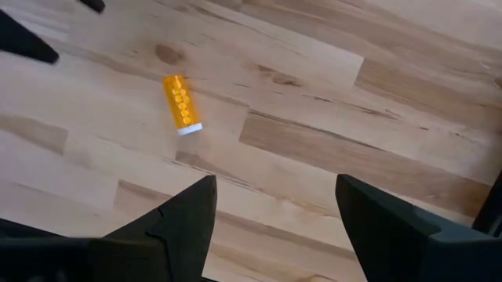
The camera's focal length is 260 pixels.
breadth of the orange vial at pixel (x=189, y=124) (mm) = 24
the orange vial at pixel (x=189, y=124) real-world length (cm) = 6.3
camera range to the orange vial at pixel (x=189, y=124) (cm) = 27.0
